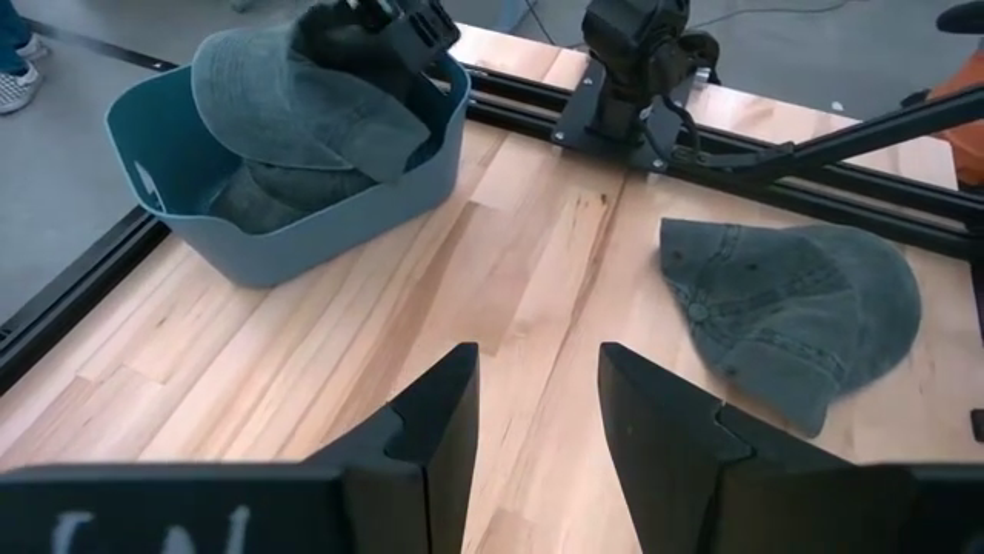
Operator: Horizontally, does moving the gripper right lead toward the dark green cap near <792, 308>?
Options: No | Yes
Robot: Yes
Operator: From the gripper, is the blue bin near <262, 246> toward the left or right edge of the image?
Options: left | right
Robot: left
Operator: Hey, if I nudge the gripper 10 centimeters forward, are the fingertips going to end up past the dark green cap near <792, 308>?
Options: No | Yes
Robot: No
